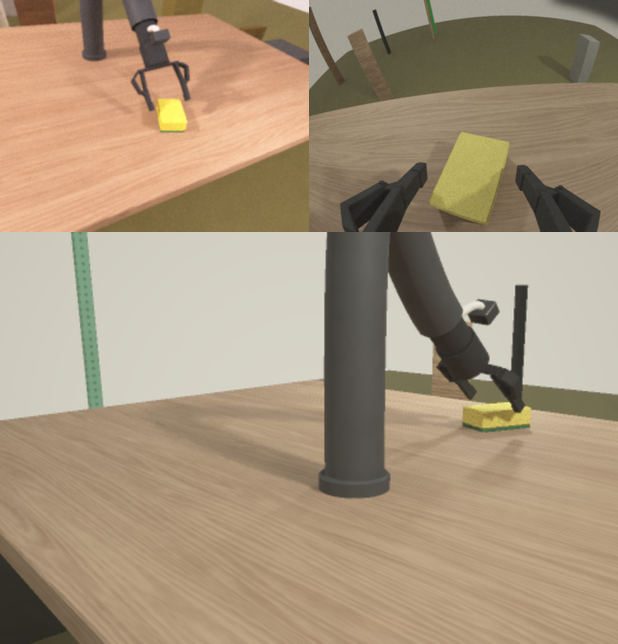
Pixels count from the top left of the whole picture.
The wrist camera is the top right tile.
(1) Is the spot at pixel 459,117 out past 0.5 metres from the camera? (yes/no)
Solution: no
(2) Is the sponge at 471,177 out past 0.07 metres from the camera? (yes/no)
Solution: yes
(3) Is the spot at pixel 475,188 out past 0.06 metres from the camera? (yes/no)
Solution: yes
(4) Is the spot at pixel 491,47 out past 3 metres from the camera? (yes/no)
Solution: no
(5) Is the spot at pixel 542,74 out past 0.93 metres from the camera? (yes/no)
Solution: yes
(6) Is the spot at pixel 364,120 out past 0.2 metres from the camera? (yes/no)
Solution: yes
